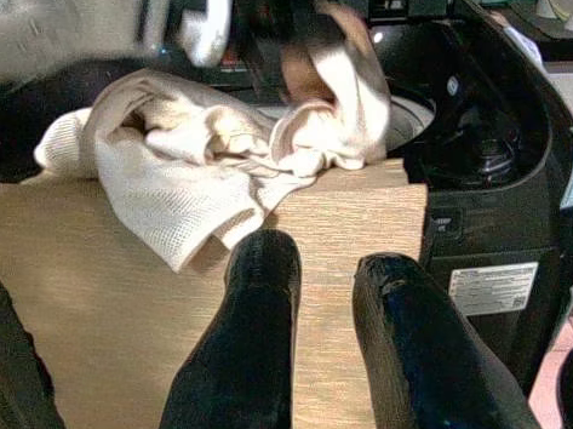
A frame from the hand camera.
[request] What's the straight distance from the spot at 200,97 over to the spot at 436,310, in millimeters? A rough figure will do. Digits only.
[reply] 313
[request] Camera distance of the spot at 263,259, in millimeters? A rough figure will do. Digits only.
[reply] 86
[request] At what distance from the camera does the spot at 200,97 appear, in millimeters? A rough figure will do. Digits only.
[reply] 357
